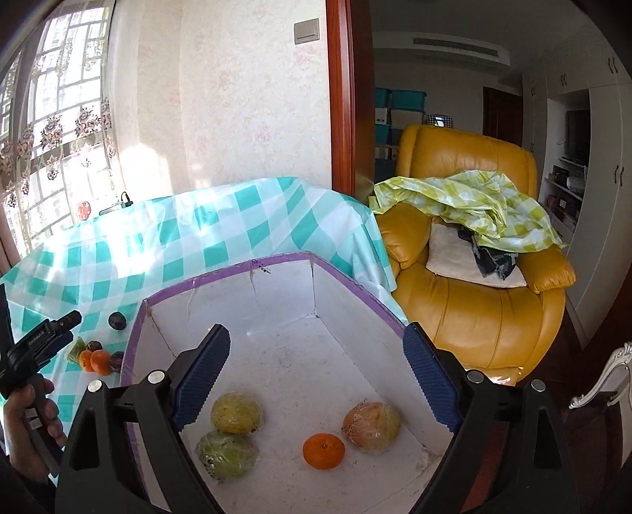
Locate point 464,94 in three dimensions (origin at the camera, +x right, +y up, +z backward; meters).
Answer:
(2.598, 2.969, -2.958)

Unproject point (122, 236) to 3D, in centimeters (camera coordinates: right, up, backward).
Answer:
(-51.2, 6.8, -48.6)

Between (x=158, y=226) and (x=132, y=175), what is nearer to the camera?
(x=158, y=226)

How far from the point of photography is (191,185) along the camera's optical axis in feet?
3.50

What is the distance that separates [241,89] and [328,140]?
41.3 cm

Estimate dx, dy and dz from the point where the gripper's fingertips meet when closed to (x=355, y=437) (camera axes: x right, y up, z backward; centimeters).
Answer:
(3.7, -14.1, -6.9)

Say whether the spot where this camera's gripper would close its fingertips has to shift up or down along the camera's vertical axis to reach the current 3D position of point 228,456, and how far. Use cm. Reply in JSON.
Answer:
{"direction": "down", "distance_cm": 15.2}

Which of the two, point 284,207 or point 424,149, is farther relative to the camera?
point 424,149

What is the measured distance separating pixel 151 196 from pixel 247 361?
0.98 metres

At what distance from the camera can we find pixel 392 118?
341.2 cm

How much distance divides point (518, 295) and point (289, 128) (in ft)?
3.25

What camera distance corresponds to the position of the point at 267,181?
579mm

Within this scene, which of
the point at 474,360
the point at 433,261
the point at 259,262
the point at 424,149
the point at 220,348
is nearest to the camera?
the point at 220,348

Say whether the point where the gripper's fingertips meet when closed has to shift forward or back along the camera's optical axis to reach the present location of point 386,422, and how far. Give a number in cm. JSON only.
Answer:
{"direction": "forward", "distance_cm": 7.2}

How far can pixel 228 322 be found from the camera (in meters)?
0.33

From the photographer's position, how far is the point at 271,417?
24.0 cm

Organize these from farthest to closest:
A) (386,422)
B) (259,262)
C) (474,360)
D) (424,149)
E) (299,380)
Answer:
1. (424,149)
2. (474,360)
3. (259,262)
4. (299,380)
5. (386,422)

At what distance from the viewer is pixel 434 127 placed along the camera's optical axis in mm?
1085

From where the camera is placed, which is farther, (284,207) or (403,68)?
(403,68)

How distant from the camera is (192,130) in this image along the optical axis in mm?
893

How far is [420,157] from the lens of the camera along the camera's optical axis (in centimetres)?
112.0

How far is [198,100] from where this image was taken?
0.80 meters

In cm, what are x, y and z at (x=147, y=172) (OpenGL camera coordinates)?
(-75.4, 39.6, -83.6)

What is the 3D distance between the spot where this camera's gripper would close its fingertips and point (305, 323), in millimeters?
248

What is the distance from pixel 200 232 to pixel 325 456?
21.12 inches

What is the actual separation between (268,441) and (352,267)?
0.25m

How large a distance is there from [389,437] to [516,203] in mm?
1121
